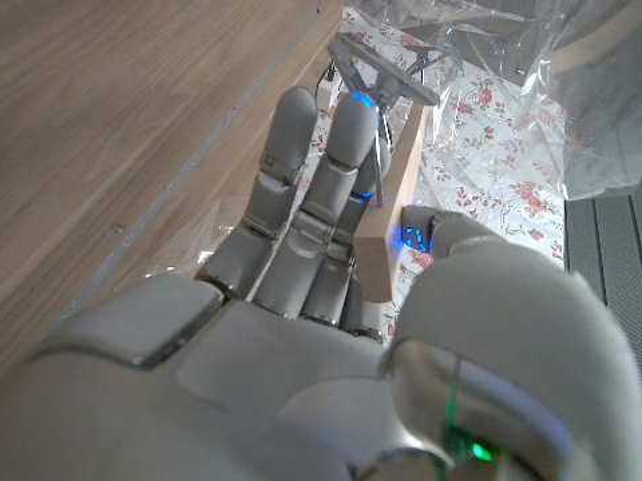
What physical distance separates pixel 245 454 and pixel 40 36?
303 mm

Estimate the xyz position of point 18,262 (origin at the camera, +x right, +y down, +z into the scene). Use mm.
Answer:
(-252, 18, 271)

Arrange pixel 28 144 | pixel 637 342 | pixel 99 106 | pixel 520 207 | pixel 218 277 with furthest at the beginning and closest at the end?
pixel 637 342 > pixel 520 207 > pixel 99 106 > pixel 28 144 > pixel 218 277

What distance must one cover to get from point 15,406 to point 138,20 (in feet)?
1.113

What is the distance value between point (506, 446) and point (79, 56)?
34.8 cm

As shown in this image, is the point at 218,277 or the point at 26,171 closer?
the point at 218,277

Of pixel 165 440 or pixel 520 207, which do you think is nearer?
pixel 165 440

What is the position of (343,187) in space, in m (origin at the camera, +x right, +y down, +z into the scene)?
(0.009, -0.018, 0.111)

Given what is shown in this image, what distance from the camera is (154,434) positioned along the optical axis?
50mm

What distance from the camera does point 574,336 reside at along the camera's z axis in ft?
0.147

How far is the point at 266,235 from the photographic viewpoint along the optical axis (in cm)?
11.6

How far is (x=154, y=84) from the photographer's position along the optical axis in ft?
1.103

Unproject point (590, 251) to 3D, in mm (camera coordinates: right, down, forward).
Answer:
(1469, 57, 1504)

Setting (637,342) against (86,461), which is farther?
(637,342)

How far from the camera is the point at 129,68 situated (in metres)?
0.302

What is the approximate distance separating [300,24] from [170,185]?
426mm

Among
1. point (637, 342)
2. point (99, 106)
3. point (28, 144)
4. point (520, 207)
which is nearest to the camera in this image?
point (28, 144)

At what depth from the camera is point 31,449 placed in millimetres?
47

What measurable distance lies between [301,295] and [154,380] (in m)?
0.058

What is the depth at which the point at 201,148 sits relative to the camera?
45.9 centimetres

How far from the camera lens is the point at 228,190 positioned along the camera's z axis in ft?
1.943

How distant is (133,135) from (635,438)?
40.2cm

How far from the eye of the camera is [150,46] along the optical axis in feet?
1.033
